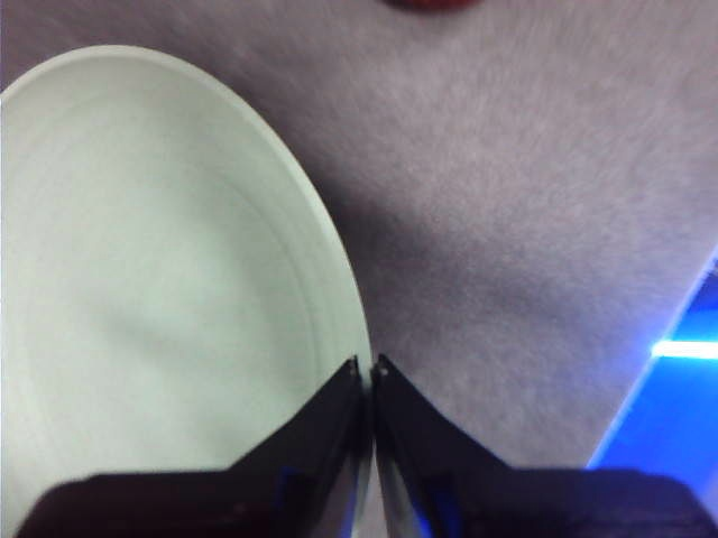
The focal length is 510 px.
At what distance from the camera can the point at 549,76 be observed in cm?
21.3

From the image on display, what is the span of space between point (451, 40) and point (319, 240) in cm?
12.8

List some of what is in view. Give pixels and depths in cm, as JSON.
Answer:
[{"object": "green plate", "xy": [147, 281], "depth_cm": 19.3}]

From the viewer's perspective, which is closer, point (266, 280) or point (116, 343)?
point (266, 280)

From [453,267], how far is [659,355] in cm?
8.8

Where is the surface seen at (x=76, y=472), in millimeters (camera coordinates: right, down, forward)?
(-113, 79, 200)

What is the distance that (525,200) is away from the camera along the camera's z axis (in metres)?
0.211

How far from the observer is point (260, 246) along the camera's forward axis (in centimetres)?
16.8

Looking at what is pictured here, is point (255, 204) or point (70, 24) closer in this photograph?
point (255, 204)

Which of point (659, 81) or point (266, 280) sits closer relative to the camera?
point (266, 280)

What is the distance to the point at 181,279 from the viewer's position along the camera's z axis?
0.188 meters

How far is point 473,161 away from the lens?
21.5 centimetres

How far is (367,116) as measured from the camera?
0.225 m

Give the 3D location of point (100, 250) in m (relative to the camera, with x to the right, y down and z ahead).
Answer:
(-0.100, -0.007, 0.192)

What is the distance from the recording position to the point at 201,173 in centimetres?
16.8

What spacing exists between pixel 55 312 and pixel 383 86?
16.4 cm

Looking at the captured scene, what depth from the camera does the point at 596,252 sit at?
206mm

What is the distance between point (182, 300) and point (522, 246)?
0.136 metres
